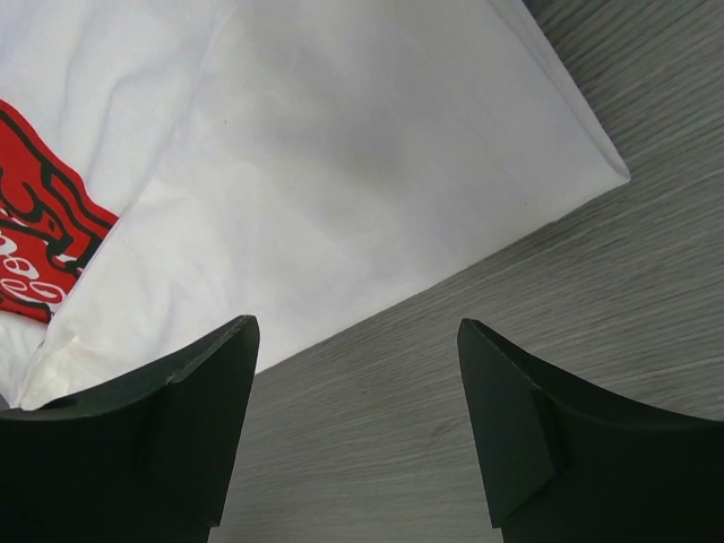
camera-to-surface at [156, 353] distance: 31.7 centimetres
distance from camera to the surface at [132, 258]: 26.8 centimetres
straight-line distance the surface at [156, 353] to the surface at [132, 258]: 8.3 centimetres
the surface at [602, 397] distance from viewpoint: 8.1 centimetres
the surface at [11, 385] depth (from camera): 48.6 centimetres
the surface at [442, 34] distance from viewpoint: 13.7 centimetres
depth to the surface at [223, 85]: 17.7 centimetres
